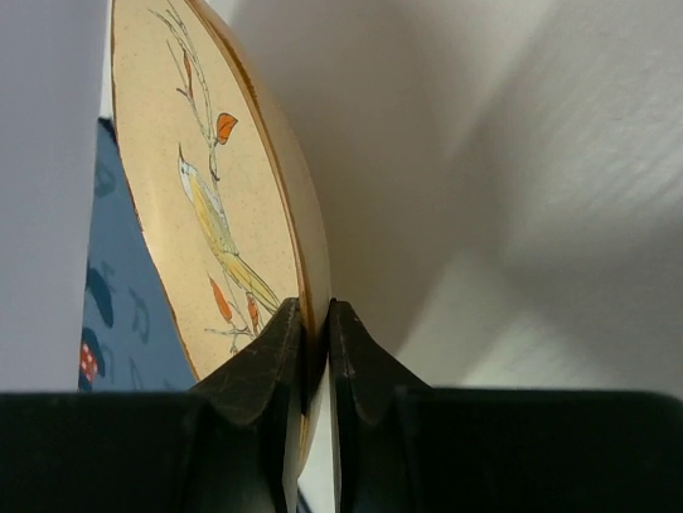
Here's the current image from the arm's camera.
(1) How far does the spot at pixel <577, 168> lie from the point of view of this shot? (Unit: cm) No need to be exact.
Solution: 13 centimetres
(2) How far does the spot at pixel <437, 8> lie from the point of view of this shot? (Unit: cm) No need to be exact.
Solution: 15 centimetres
(3) How far does the spot at pixel <565, 29> lie from the point of view of this shot? (Unit: cm) No need to be exact.
Solution: 12 centimetres
(4) How far does the spot at pixel <592, 376> lie from the point of view of this shot? (Unit: cm) No need to be exact.
Solution: 14 centimetres
(5) How far does the spot at pixel <424, 112> lie from the point of view of this shot? (Unit: cm) No need to be exact.
Solution: 16 centimetres
(6) How far does the spot at pixel <638, 68> lie from the point of view of this shot? (Unit: cm) No need to be exact.
Solution: 11 centimetres
(7) What's the camera's distance to the spot at pixel <85, 478>? (Unit: cm) No need to be exact.
Solution: 3 centimetres
